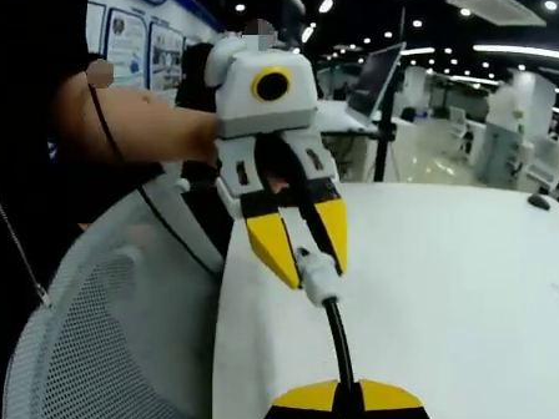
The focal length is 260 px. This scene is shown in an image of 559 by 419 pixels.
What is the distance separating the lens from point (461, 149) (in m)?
3.809

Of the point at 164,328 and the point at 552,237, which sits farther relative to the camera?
the point at 552,237

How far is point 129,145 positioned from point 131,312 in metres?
0.191

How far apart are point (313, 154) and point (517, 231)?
596 millimetres

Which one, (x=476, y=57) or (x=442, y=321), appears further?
(x=476, y=57)

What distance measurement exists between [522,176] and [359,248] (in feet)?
11.536

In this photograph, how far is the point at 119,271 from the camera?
25.0cm

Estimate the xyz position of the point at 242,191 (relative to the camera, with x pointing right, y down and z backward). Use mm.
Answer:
(-25, -13, -180)

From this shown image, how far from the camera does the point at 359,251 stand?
16.28 inches

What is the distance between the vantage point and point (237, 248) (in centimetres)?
44.3

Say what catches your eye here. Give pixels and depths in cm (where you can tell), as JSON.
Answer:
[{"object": "cable", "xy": [340, 343]}, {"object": "gland", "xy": [317, 276], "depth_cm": 13.9}]

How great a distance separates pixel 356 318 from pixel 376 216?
0.918 ft

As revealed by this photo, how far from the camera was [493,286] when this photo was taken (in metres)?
0.305

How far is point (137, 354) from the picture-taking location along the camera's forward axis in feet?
0.693

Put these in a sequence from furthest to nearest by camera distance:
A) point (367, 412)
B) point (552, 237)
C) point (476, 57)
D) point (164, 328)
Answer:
point (476, 57), point (552, 237), point (164, 328), point (367, 412)

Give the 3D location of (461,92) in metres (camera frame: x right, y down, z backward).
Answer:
(3.879, -2.907, -4.589)

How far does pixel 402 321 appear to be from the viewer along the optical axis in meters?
0.276

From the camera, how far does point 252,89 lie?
0.180 m
